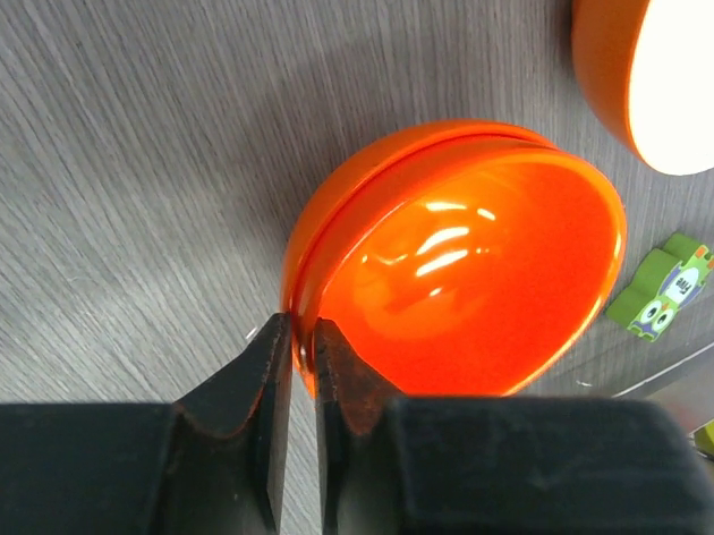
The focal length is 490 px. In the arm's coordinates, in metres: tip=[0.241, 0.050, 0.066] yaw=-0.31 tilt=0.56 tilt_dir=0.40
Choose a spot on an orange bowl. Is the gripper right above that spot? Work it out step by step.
Orange bowl: at (457, 243)
Spot straight below the gripper: (299, 324)
Error right in the image ≈ 0.072 m
Error up in the image ≈ 0.006 m
Image right, in the arm's axes = (cos(yaw), sin(yaw)) = (cos(-0.31), sin(-0.31)) = (0.952, -0.305)
Image up, in the arm's axes = (-sin(yaw), cos(yaw)) = (0.305, 0.952)
Move = error right · image right + error up · image up = 0.072 · (0.952, -0.305) + 0.006 · (0.305, 0.952) = (0.070, -0.016) m
Target = tip + move = (0.241, 0.050) + (0.070, -0.016) = (0.311, 0.034) m
Length of the move = √(0.070² + (-0.016)²) = 0.072 m
Lined up (within 0.02 m)? 0.072 ≥ 0.02, so no
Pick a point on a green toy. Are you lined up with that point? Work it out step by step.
Green toy: at (677, 268)
Spot straight below the gripper: (299, 324)
Error right in the image ≈ 0.273 m
Error up in the image ≈ -0.064 m (measured parallel to the ground, though from here the point appears above the landing spot)
Image right, in the arm's axes = (cos(yaw), sin(yaw)) = (cos(-0.31), sin(-0.31)) = (0.952, -0.305)
Image up, in the arm's axes = (-sin(yaw), cos(yaw)) = (0.305, 0.952)
Move = error right · image right + error up · image up = 0.273 · (0.952, -0.305) + (-0.064) · (0.305, 0.952) = (0.240, -0.144) m
Target = tip + move = (0.241, 0.050) + (0.240, -0.144) = (0.481, -0.094) m
Length of the move = √(0.240² + (-0.144)²) = 0.280 m
Lined up (within 0.02 m)? 0.280 ≥ 0.02, so no
